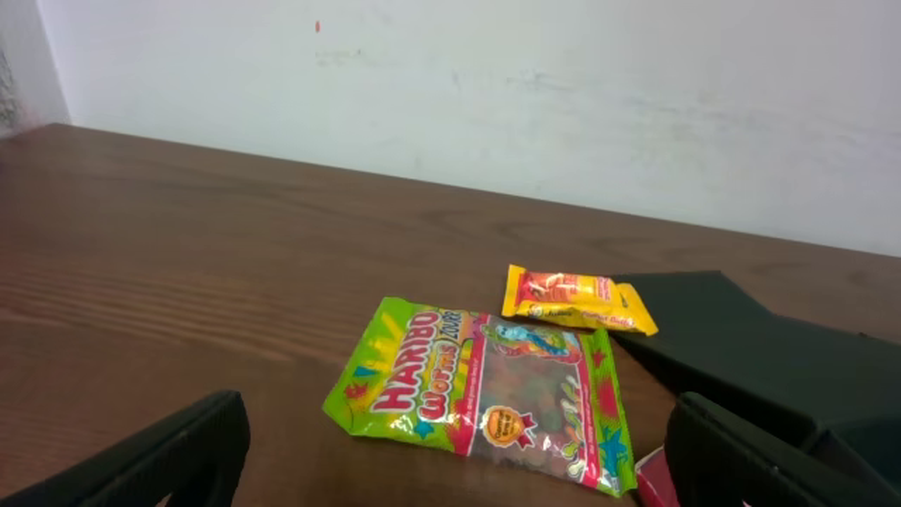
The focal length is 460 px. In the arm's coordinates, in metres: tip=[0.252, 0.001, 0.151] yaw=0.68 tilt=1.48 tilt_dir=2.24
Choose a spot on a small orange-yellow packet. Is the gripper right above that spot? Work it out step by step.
Small orange-yellow packet: pixel (568, 300)
Spot straight below the gripper: below the image
Offset right in the image: about 0.115 m
Offset up in the image: about 0.238 m
Image right, in the arm's axes = (cos(yaw), sin(yaw)) = (cos(0.68), sin(0.68)) = (0.778, 0.629)
Image up, in the arm's axes = (-sin(yaw), cos(yaw)) = (-0.629, 0.778)
Move = offset right * image right + offset up * image up = 0.115 * (0.778, 0.629) + 0.238 * (-0.629, 0.778) = (-0.060, 0.257) m
Target = tip + move = (0.252, 0.001) + (-0.060, 0.257) = (0.192, 0.258) m
Distance to move = sqrt((-0.060)^2 + 0.257^2) = 0.264 m
Lined up (within 0.02 m)? 0.264 >= 0.02, so no
